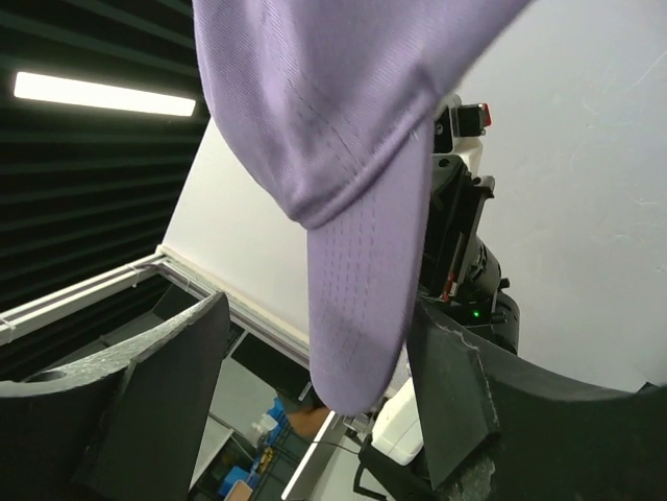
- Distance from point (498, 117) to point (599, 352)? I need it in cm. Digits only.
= 44.4
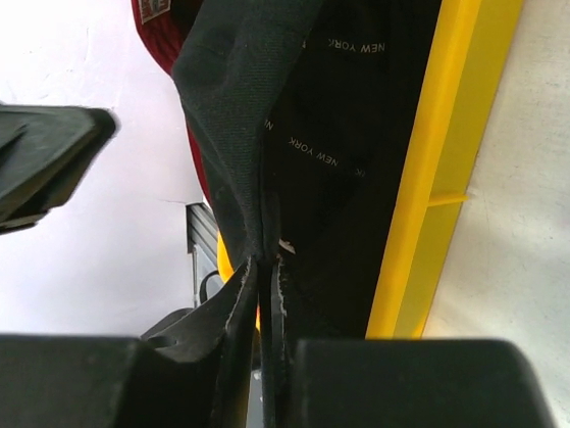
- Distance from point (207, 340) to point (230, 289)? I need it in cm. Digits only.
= 3.7
